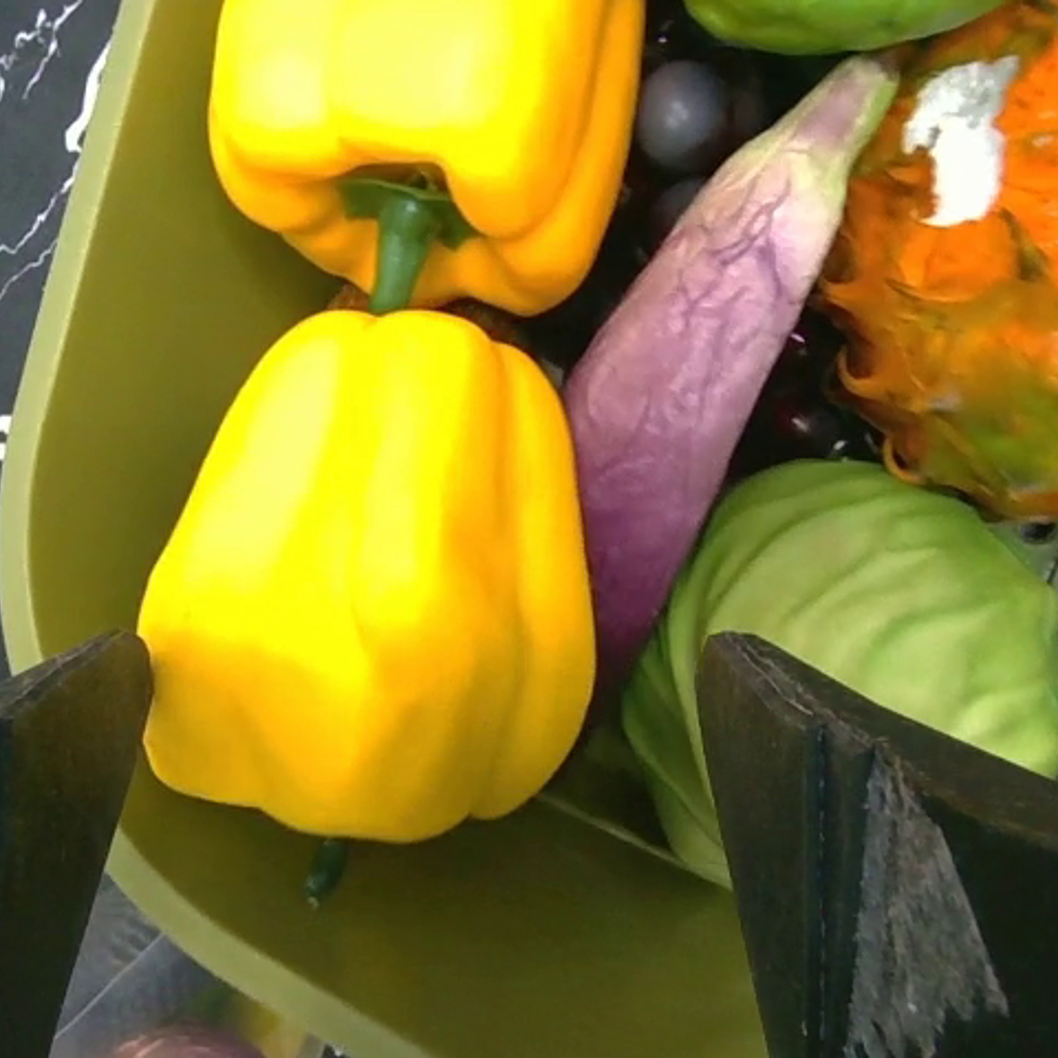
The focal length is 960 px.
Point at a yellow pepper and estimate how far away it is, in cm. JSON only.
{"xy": [417, 120], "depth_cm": 14.4}
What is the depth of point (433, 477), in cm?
14.4
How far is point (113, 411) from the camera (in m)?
0.17
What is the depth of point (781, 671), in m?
0.12
